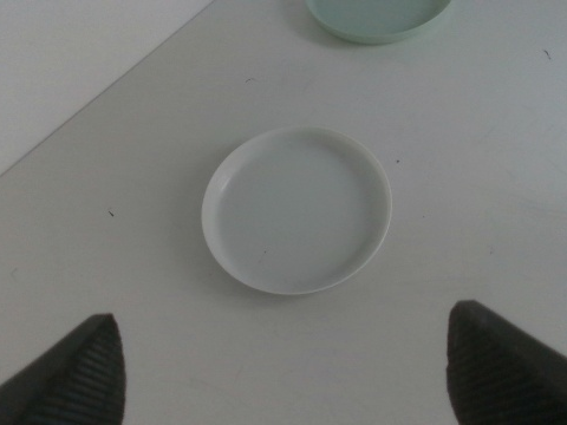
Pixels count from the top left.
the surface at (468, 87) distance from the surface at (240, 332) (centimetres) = 36.6
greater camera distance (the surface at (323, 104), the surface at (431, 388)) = surface at (323, 104)
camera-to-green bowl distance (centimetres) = 68.1
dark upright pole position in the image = not in this picture
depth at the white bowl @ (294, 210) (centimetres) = 55.0
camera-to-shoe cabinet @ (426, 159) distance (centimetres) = can't see any shoe cabinet
